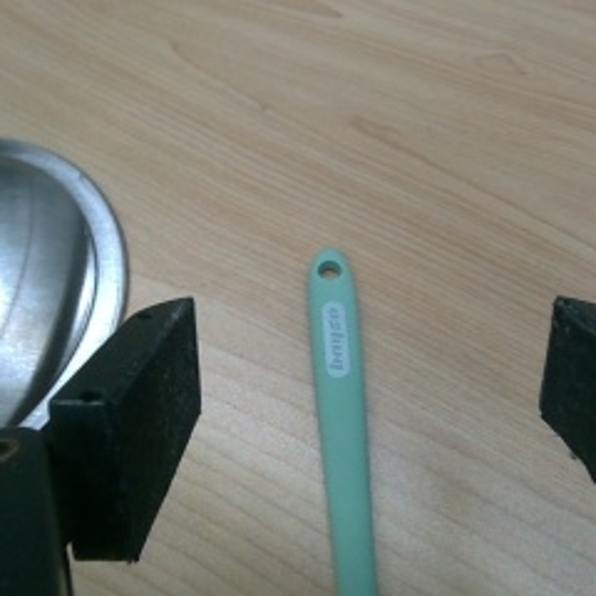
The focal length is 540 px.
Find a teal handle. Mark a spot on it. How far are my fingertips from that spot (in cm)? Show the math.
Where the fingertips would meet: at (369, 329), depth ≈ 11.2 cm
Teal handle: at (336, 351), depth ≈ 16.0 cm
Forward = object depth - fingertip depth = 16.0 - 11.2 = 4.8 cm
Right of the fingertips ≈ -0.6 cm
Down from the fingertips ≈ 0.9 cm
Straight-line distance = √(forward² + right² + down²) = √(4.8² + (-0.6)² + 0.9²) = 4.9 cm
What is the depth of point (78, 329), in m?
0.170
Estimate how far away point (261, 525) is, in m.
0.145
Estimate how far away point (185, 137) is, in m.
0.209
